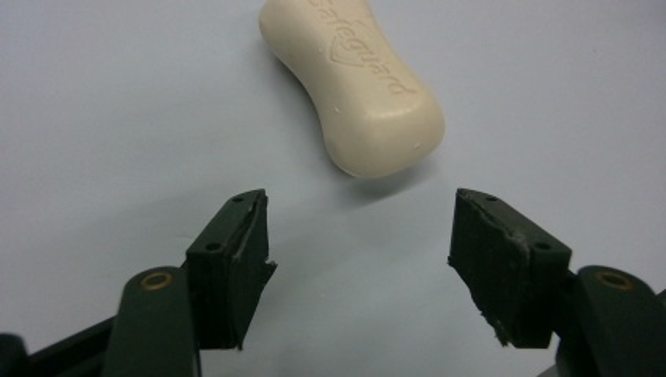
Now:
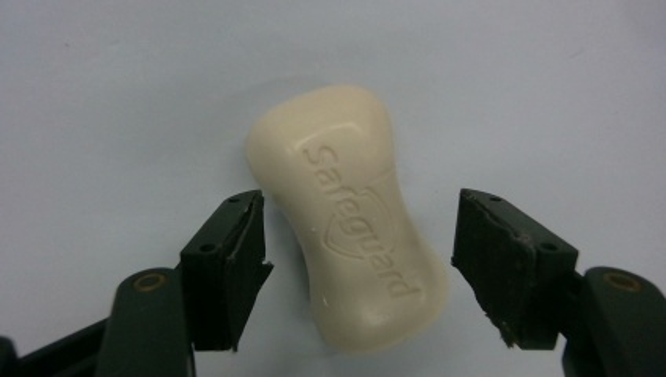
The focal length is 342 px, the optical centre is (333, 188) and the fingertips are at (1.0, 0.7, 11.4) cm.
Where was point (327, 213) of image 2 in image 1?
[330, 36]
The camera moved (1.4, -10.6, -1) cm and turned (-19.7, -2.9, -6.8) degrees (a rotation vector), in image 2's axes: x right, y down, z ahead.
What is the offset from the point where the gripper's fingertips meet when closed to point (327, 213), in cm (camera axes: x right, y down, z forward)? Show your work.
In image 1: (330, 36)
Lens distortion: small
Without the rotation = (330, 36) rotated by (19.7, 2.9, 6.8) degrees = (380, -137)
Shift in y = -137 - 213 = -350 px
Pixels from centre = -137 - 188 = -325 px
Depth = (focal length * move down - pixels from centre * move ahead) / shift = (342 * (-10.6) - (-325) * (-1)) / (-350) = (-3625.2 - 325) / (-350) = -3950.2 / (-350) = 11.3 cm
Right of the camera = (x - centre x) * depth / focal length = (327 - 333) * 11.3 / 342 = -0.2 cm
Down from the camera = (y - centre y) * depth / focal length = (213 - 188) * 11.3 / 342 = 0.8 cm
From the fingertips = (right, down, depth) - fingertips = (-0.2, 0.8, 11.3) - (1.0, 0.7, 11.4) = (-1.2, 0.1, -0.1) cm
Between the fingers? yes
